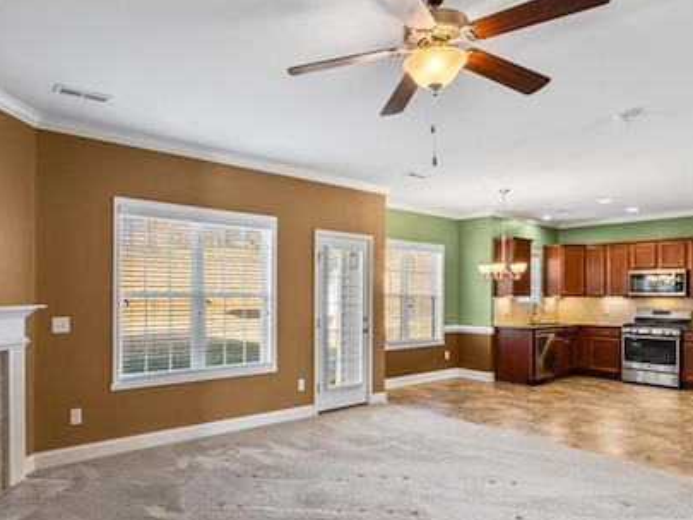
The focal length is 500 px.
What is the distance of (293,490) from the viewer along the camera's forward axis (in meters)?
3.39

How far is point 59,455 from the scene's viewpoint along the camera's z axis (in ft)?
12.0

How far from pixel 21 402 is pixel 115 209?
5.60 ft

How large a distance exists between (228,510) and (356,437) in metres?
1.94

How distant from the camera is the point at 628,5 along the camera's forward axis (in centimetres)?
261

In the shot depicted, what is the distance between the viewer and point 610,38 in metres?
2.93

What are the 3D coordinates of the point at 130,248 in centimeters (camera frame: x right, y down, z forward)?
(-192, -9, 421)

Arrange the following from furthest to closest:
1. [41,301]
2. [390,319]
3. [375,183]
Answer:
[390,319]
[375,183]
[41,301]

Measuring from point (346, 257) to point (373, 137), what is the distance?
6.08 ft

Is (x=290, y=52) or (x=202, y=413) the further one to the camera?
(x=202, y=413)

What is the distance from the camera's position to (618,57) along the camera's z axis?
3157mm

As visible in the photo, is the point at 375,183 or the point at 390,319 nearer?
the point at 375,183

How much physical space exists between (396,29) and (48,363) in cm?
347

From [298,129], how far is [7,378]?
116 inches

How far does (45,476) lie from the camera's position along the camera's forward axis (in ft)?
11.2

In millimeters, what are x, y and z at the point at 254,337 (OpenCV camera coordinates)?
(-982, 820, 5045)

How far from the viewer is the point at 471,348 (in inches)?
335

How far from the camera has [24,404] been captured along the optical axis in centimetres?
344

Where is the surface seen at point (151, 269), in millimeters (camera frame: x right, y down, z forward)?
(-1781, 90, 4327)

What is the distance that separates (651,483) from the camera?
3.83 metres

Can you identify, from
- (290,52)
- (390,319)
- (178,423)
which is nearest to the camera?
(290,52)

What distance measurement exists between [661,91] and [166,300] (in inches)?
161

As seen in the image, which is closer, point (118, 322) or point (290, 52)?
point (290, 52)
